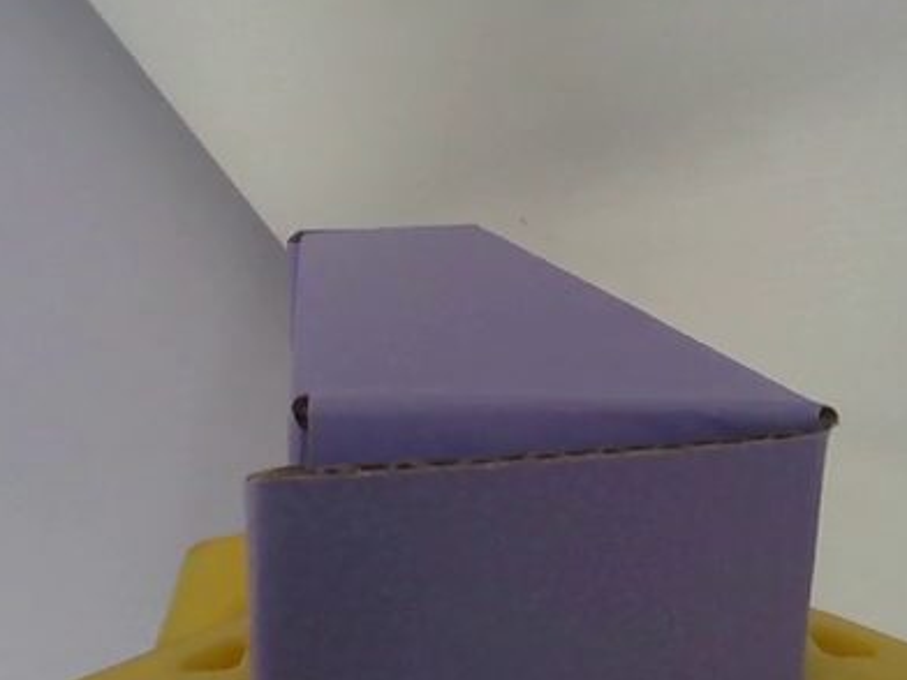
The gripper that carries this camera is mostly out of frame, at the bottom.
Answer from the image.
1. State the distance between the gripper fingertips and the box at (x=533, y=664).
33 mm away.
